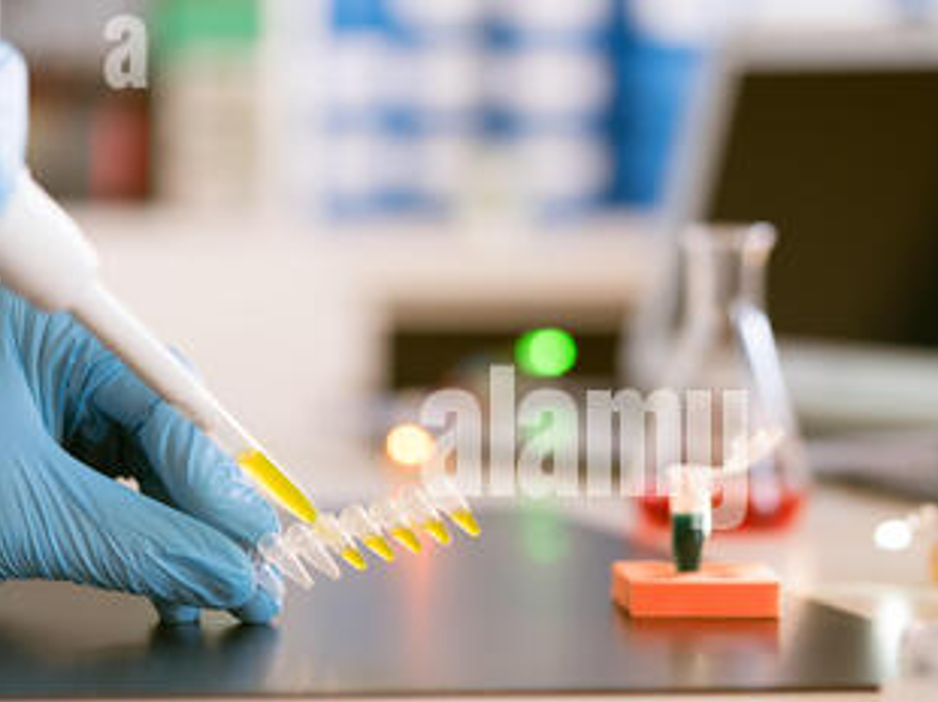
Measured from the camera, the closer of the erlenmeyer flask at (739,352) and the micropipette at (80,291) is the micropipette.
The distance from the camera to the clear plastic microtube at (364,534) is 1.20 metres.
Relative to the spot at (685,479), the spot at (875,358) is further back by 0.77 metres.
The scene depth at the laptop screen at (909,198) is 1.98 metres.
The distance from the camera to the spot at (74,367) is 1.20 metres.
